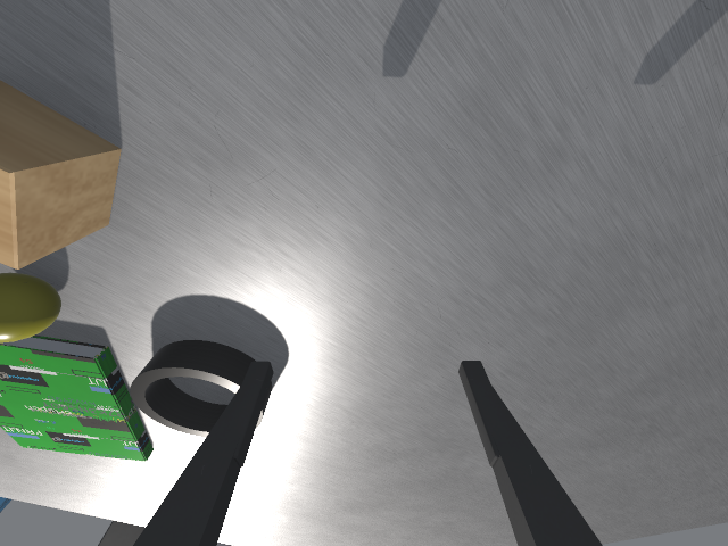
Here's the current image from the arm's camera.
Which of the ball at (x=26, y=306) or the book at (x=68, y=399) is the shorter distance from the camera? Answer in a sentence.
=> Comparing the ball at (x=26, y=306) and the book at (x=68, y=399), the smaller distance from the camera belongs to the ball.
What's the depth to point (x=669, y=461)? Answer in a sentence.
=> The distance between the lens and point (x=669, y=461) is 29.0 centimetres.
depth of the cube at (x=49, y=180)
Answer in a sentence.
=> From where the picture was taken, the cube at (x=49, y=180) is about 9.9 centimetres away.
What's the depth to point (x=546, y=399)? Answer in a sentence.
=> Point (x=546, y=399) appears at a camera distance of 23.0 centimetres.
